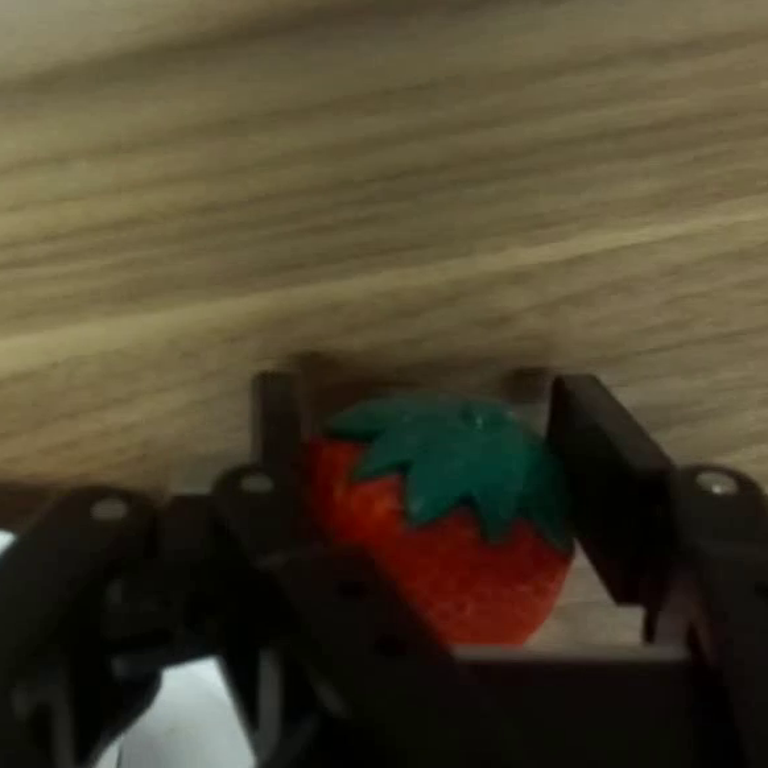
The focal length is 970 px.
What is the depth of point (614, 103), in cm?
16.0
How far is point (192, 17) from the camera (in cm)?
15.5
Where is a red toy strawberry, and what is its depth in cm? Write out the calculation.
Position in the image: (438, 484)
Opposite edges: (350, 409), (556, 596)
Span in pixels = √((556 - 350)² + (596 - 409)²) = 278 px
Actual span ≈ 4.3 cm
Distance from the camera = focal length · actual span / span in pixels = 970 · 4.3 / 278 = 15.0 cm
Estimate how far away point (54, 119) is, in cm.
16.2
